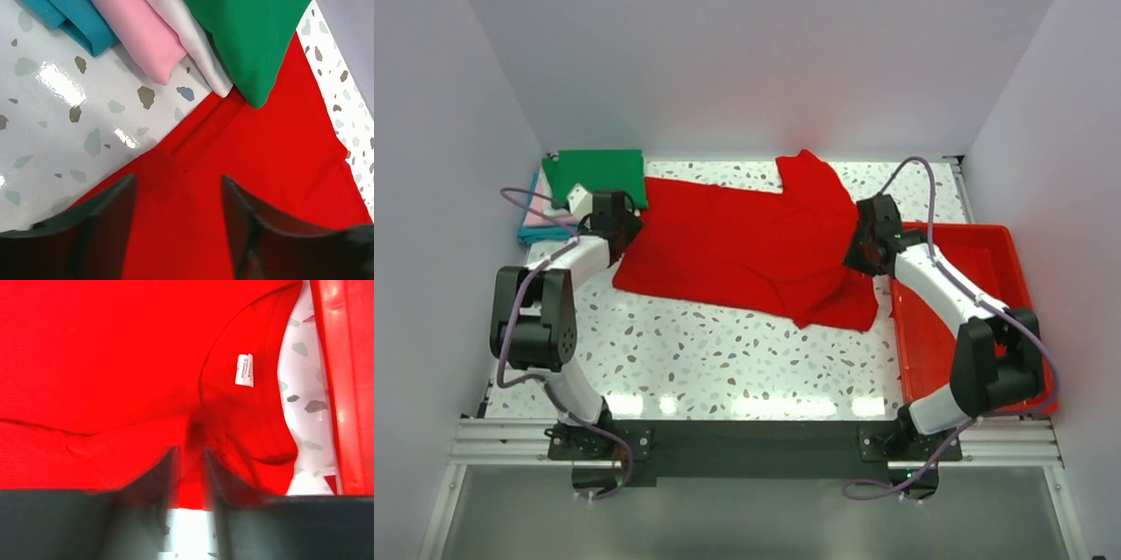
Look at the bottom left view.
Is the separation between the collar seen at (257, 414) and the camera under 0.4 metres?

yes

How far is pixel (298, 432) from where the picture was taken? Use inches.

The distance from the camera to pixel (298, 432) is 8.8 inches.

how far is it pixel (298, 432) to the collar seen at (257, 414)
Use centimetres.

As the crow flies, pixel (298, 432) to the collar seen at (257, 414) is 4.4 centimetres.

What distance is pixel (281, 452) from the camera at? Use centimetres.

Pixel (281, 452) sits 22.7 centimetres from the camera.

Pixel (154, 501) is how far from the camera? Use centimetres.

The depth of pixel (154, 501) is 6.4 centimetres.

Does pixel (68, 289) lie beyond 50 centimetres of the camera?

no

